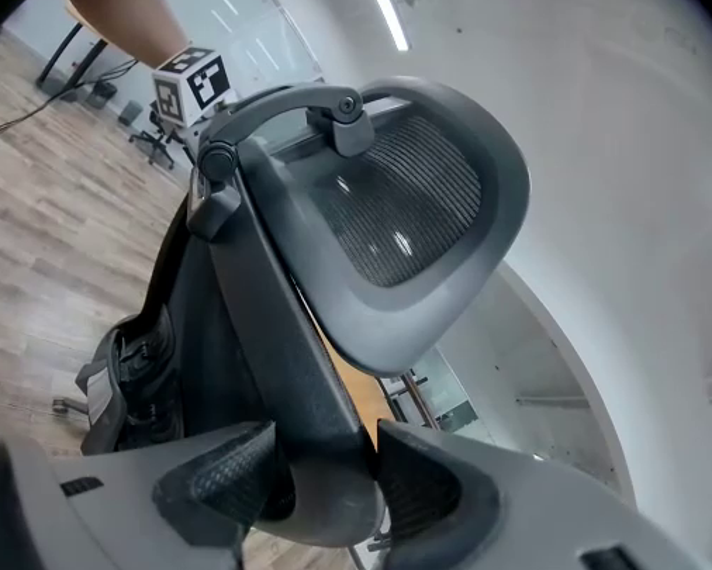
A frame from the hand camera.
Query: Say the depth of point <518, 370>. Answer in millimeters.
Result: 4152 mm
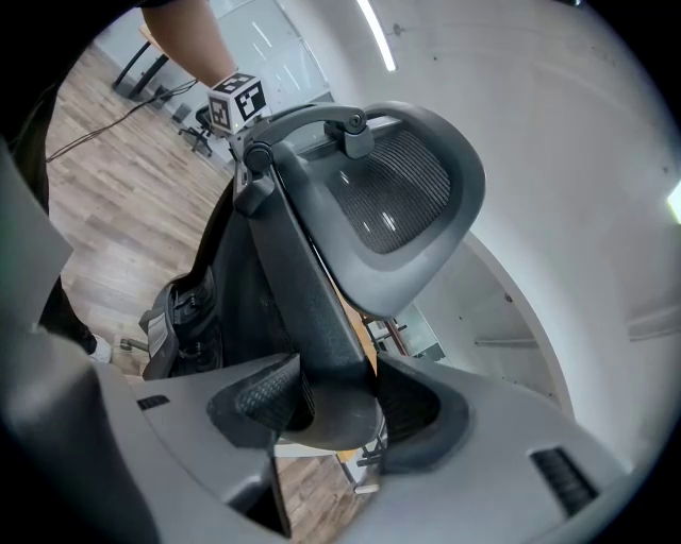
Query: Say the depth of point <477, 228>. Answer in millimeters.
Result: 1267 mm
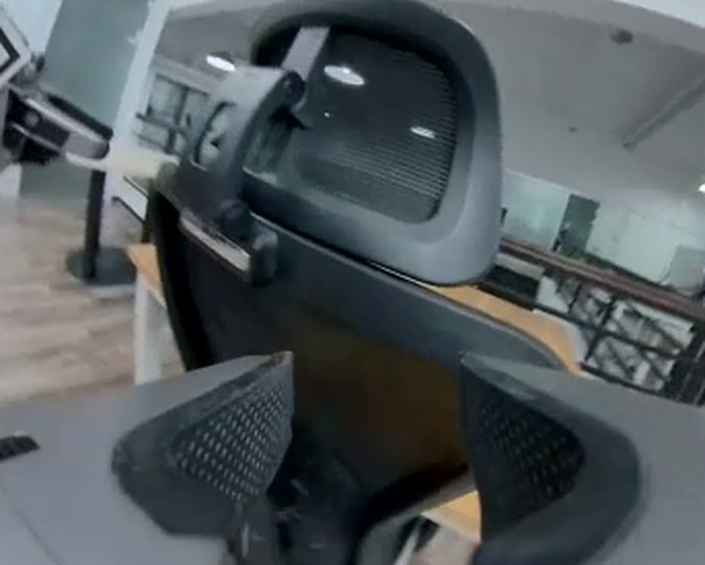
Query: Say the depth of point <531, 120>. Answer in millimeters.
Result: 4356 mm
